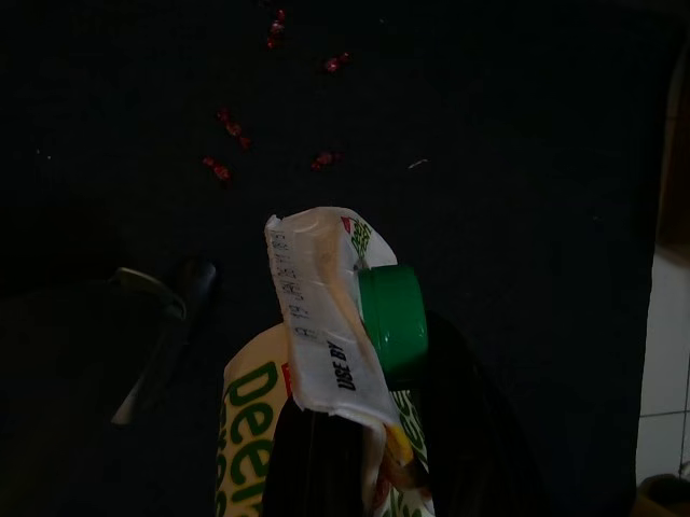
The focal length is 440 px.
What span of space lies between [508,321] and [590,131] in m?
0.386

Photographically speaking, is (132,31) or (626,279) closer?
(132,31)

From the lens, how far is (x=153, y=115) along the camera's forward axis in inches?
23.18

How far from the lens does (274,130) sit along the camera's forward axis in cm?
62.2

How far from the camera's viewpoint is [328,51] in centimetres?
62.6

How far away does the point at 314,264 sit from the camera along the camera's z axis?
0.298 feet

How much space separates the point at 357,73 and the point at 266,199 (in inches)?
9.08

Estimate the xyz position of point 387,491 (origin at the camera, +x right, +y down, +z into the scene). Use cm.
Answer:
(0.6, 4.2, 7.4)

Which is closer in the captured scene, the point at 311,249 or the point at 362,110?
the point at 311,249

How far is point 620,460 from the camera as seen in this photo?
0.843 meters

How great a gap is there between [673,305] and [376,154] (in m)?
0.675

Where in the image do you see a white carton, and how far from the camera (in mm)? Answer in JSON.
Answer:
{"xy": [325, 324], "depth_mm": 74}

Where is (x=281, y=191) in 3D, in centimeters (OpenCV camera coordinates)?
(-10.3, -8.8, 63.4)

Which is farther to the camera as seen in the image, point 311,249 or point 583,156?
point 583,156

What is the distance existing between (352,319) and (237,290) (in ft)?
1.942

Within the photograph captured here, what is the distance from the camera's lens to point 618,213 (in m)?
0.820

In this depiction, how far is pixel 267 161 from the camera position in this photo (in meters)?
0.625

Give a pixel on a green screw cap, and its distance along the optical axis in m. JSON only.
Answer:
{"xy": [390, 324], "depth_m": 0.080}

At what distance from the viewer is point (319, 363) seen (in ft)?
0.219
